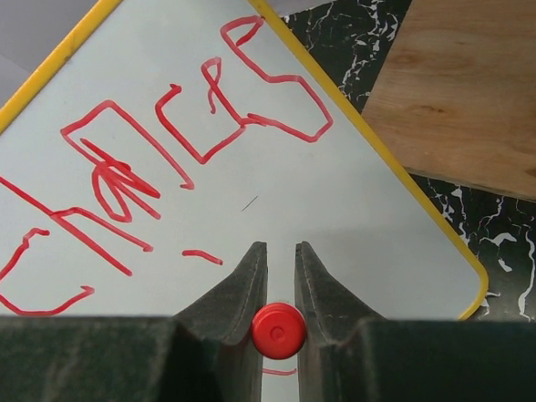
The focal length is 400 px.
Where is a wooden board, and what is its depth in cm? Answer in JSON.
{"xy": [471, 113], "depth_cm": 33.1}
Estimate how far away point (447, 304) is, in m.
0.26
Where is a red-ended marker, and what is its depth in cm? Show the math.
Location: (278, 328)
Edge pixels: (278, 303), (278, 359)
Size in pixels = 359 - 303 = 56 px
Actual size ≈ 1.2 cm
Depth = focal length * actual size / size in pixels = 400 * 1.2 / 56 = 8.6 cm
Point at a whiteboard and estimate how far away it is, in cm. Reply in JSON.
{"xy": [179, 146], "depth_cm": 18.8}
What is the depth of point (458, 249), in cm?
25.1
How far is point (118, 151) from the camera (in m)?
0.18
